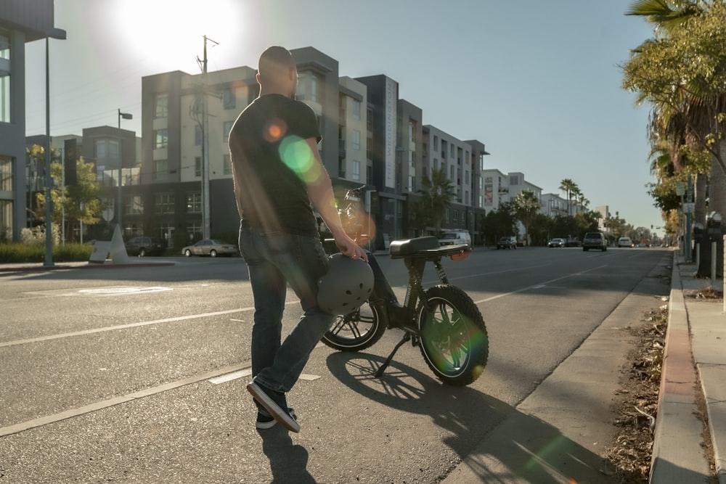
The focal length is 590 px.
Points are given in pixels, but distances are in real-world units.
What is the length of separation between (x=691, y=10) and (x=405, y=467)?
12.3m

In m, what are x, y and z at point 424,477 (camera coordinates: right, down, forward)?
(0.28, 1.06, 2.66)

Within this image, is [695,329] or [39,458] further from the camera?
[695,329]

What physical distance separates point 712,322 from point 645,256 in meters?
32.3

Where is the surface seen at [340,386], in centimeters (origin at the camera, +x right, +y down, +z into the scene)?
(-16, 102, 414)

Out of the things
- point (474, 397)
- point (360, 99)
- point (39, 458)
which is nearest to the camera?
point (39, 458)

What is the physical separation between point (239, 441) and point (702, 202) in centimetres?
2482

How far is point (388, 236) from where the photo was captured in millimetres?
51625

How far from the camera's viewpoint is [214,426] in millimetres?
3234

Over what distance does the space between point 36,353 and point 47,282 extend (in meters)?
9.23

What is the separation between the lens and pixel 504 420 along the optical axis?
3.50m

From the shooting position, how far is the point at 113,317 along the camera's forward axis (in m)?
7.11

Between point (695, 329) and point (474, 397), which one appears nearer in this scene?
point (474, 397)

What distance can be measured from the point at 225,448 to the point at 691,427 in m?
2.40

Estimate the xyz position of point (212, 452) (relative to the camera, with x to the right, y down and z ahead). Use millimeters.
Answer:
(-734, 1026, 2867)

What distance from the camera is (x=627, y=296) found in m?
11.1

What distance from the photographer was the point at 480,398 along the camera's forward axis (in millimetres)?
3955

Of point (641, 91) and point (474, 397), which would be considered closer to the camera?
point (474, 397)

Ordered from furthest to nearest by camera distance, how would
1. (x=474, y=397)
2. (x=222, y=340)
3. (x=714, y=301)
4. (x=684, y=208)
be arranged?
(x=684, y=208)
(x=714, y=301)
(x=222, y=340)
(x=474, y=397)

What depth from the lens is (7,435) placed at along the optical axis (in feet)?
9.89

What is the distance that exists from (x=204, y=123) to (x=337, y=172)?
15.4 metres

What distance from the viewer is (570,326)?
23.5ft

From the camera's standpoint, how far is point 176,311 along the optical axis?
7.73 metres
